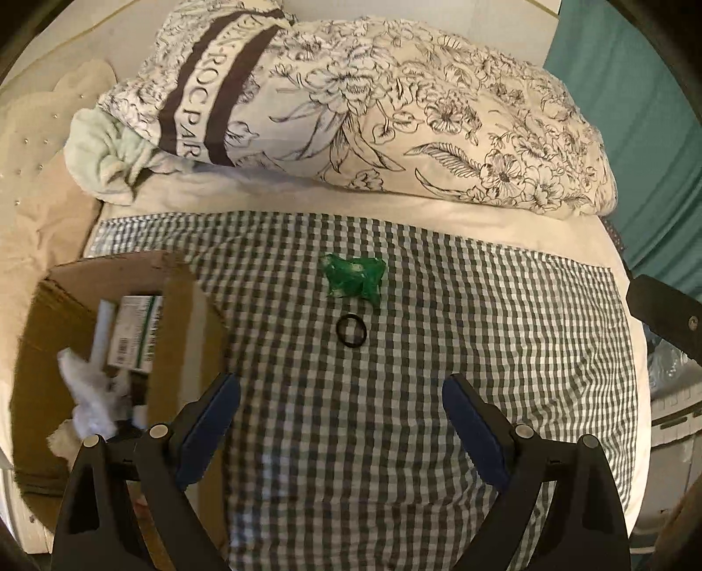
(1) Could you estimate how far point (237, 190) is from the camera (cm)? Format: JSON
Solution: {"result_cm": 41.3}
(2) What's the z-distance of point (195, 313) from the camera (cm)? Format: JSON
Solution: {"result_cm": 20.1}
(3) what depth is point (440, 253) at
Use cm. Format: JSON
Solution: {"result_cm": 36.5}
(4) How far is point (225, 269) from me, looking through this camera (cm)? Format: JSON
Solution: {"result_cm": 33.1}
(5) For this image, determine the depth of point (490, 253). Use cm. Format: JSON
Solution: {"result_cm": 36.6}
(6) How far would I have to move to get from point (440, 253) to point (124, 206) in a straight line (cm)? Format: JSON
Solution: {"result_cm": 59.6}
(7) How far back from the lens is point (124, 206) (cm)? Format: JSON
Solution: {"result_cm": 39.4}
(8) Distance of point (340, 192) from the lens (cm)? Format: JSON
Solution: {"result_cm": 40.6}
